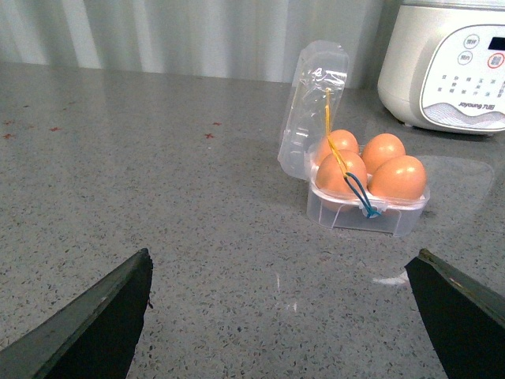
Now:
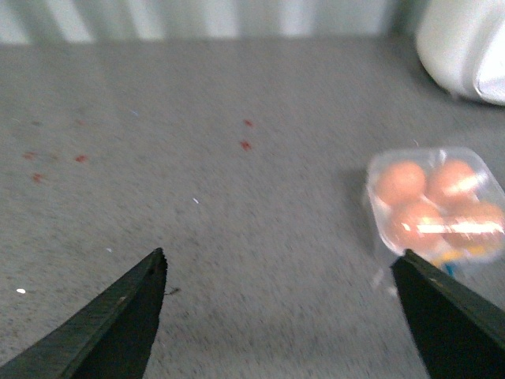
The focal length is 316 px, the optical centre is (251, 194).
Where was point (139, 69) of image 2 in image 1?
[135, 87]
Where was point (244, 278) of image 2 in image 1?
[171, 215]
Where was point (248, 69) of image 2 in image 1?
[231, 96]
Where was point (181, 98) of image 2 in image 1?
[164, 106]
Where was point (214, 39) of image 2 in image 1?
[208, 77]
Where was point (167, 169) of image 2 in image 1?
[131, 143]
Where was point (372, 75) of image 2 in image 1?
[340, 111]
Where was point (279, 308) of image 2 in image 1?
[198, 238]
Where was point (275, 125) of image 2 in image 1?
[242, 129]
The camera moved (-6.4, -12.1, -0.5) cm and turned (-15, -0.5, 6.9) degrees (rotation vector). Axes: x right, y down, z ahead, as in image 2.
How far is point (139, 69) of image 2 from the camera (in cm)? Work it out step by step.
Same point in image 1: (135, 87)
Lens distortion: small
With the camera's turn undone = (135, 87) rotated by (15, 0.5, -6.9) degrees = (104, 2)
Disparity in y = 2 - 69 = -67 px
Pixels from centre = 2 - 194 = -192 px
Depth = (focal length × move down - pixels from centre × move ahead) / disparity = (316 × (-12.1) - (-192) × (-0.5)) / (-67) = (-3823.6 - 96) / (-67) = -3919.6 / (-67) = 58.5 cm
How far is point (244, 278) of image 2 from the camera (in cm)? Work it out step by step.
Same point in image 1: (171, 215)
Lens distortion: small
With the camera's turn undone = (171, 215) rotated by (15, 0.5, -6.9) degrees = (171, 141)
Disparity in y = 141 - 278 = -137 px
Pixels from centre = 141 - 194 = -53 px
Depth = (focal length × move down - pixels from centre × move ahead) / disparity = (316 × (-12.1) - (-53) × (-0.5)) / (-137) = (-3823.6 - 26.5) / (-137) = -3850.1 / (-137) = 28.1 cm
